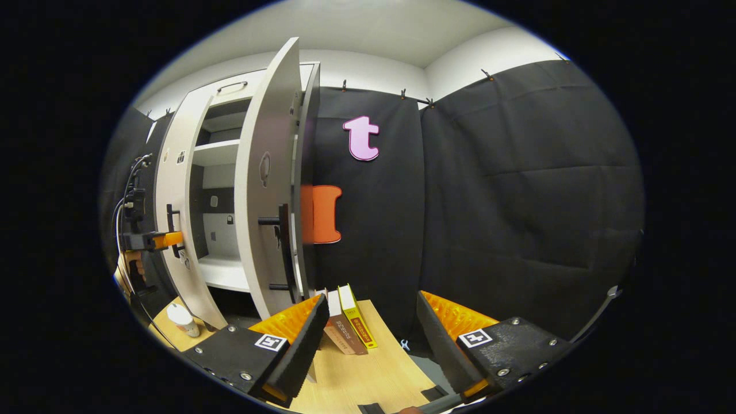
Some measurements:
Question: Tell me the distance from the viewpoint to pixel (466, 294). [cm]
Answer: 38.7 cm.

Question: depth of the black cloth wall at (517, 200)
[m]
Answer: 0.281 m.

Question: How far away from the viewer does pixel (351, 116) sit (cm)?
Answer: 45.2 cm.

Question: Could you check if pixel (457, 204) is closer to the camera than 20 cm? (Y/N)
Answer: N.

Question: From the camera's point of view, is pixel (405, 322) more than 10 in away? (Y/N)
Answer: Y.

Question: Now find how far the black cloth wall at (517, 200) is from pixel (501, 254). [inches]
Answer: 5.2 in.

